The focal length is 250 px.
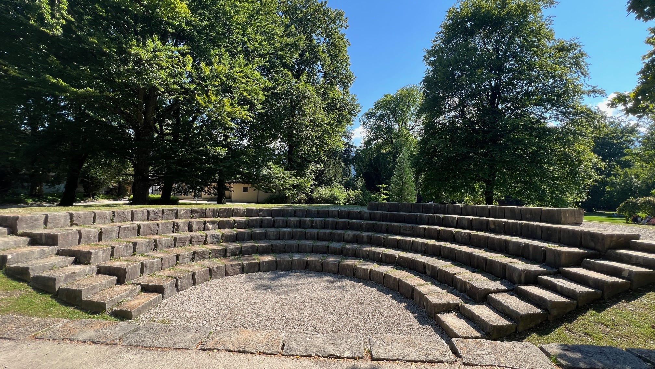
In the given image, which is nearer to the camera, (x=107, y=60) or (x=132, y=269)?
(x=132, y=269)

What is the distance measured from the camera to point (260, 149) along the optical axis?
14.1 meters

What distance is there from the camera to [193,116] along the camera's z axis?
12500mm

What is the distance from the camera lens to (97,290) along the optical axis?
11.8 ft

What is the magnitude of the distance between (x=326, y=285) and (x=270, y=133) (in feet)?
37.8

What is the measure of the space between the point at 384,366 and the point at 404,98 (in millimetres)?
35826

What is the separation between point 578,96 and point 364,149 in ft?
77.0

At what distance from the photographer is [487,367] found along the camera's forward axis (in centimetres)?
220

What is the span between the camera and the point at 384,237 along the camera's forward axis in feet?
21.3

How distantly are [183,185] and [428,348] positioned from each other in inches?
600

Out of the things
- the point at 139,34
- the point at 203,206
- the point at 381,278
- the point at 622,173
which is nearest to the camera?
the point at 381,278

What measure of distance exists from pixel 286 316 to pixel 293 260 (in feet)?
7.54

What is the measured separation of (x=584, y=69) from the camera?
1249 centimetres

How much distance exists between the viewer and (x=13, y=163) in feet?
34.8

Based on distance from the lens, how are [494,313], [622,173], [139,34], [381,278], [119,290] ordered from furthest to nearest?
[622,173]
[139,34]
[381,278]
[119,290]
[494,313]

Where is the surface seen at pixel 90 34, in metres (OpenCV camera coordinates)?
(-8.73, -5.54, 9.09)

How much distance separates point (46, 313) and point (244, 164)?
10.2 meters

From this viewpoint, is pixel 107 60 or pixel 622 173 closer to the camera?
pixel 107 60

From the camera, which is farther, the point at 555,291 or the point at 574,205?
the point at 574,205

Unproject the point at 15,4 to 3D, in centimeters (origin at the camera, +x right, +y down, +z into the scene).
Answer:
(-1071, -616, 846)

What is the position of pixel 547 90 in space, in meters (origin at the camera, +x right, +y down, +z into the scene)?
(10.73, -4.56, 12.02)

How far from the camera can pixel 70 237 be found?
13.9ft

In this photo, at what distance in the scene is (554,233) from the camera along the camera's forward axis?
4.23 m
